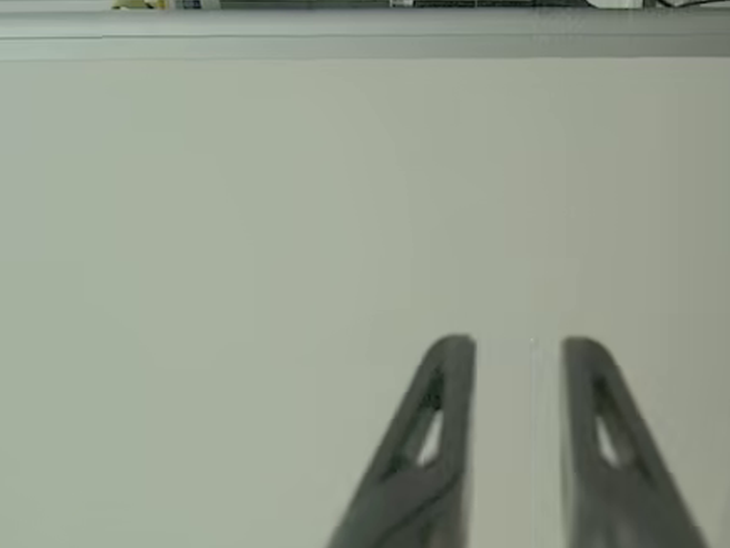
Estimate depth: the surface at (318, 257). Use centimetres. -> 80.1cm.
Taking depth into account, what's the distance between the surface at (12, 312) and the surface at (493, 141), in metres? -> 0.521m.
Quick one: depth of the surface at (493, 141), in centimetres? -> 70.1cm.
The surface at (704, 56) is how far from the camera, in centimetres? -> 62.6cm.
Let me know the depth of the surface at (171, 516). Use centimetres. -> 104.9cm.
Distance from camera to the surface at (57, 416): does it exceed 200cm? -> No.
